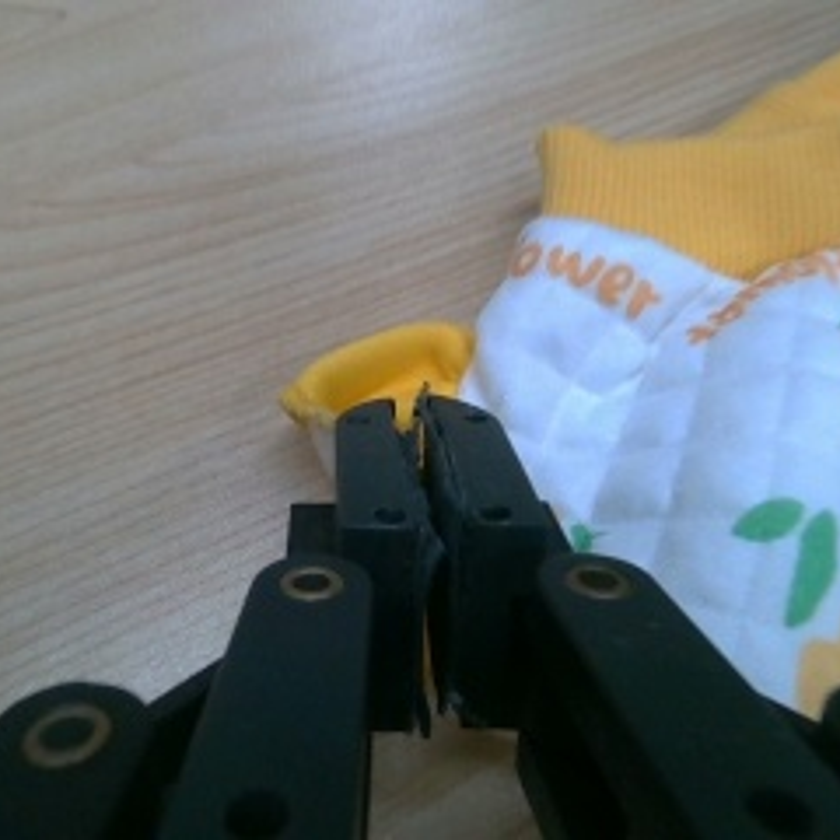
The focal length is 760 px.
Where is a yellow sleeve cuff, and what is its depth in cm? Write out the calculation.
Location: (372, 372)
Edge pixels: (293, 416), (471, 351)
Size in pixels = sqrt((471 - 293)^2 + (416 - 351)^2) = 189 px
Real size: about 2.5 cm
Depth = focal length * real size / size in pixels = 760 * 2.5 / 189 = 10.1 cm
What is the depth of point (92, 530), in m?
0.117
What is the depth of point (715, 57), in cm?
16.4
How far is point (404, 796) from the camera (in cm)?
10.0
